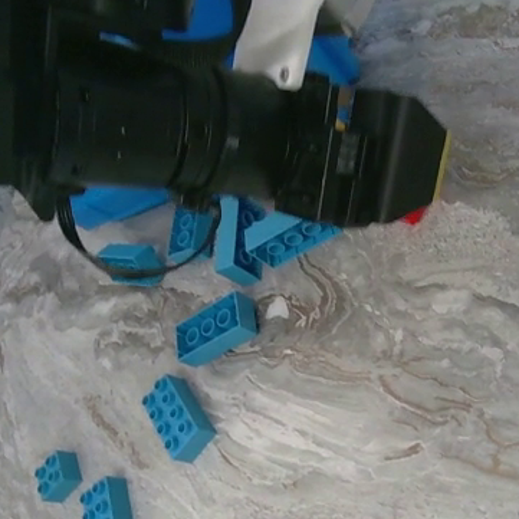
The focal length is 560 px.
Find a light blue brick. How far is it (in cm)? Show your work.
Position in the image: (222, 325)
Opposite edges: (204, 309), (227, 351)
Span in pixels = √((227 − 204)² + (351 − 309)²) = 48 px
Physical span ≈ 3.7 cm
Depth = focal length × physical span ÷ span in pixels = 560 × 3.7 ÷ 48 = 43.2 cm
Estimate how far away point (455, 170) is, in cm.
35.7
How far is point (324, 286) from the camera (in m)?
0.391
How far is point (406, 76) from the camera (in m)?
0.408
